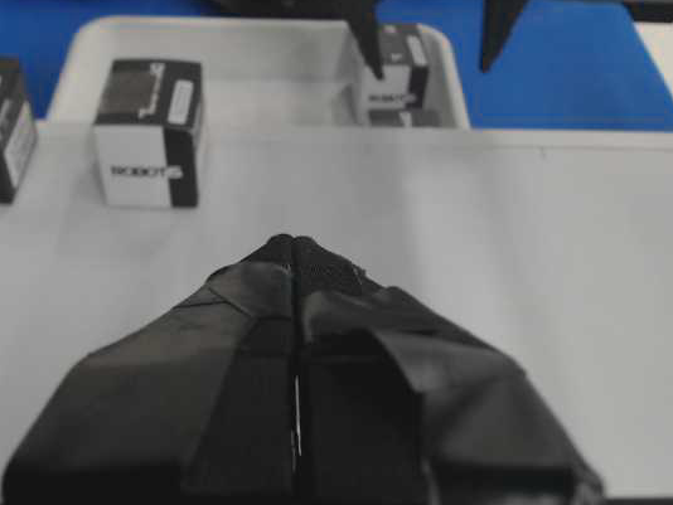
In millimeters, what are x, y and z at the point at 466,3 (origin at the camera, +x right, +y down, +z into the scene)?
(118, -227, 726)

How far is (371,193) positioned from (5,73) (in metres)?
0.204

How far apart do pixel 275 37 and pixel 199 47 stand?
0.197 feet

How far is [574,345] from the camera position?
1.253 ft

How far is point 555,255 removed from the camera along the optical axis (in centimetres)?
42.2

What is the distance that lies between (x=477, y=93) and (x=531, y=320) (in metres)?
0.284

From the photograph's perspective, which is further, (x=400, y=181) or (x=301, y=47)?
(x=301, y=47)

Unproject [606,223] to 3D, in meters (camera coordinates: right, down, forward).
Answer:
(0.147, -0.016, 0.441)

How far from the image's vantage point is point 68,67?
1.852 ft

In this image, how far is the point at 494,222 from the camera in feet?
1.431

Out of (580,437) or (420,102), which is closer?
(580,437)

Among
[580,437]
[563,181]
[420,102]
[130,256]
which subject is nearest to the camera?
[580,437]

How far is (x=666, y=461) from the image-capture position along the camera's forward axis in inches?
13.52

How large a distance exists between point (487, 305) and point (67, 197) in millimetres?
228

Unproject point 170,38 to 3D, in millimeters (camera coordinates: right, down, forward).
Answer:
(-129, -168, 618)

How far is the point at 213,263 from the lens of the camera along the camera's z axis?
0.401 m

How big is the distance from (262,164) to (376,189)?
66 millimetres

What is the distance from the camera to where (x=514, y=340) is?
38.2 cm

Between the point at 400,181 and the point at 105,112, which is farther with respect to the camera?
the point at 400,181

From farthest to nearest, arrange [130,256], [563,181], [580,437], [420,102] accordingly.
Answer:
[420,102]
[563,181]
[130,256]
[580,437]

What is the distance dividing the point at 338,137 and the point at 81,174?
0.149 metres

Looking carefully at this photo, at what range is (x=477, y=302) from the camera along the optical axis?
0.396m

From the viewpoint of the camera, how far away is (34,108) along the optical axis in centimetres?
58.6
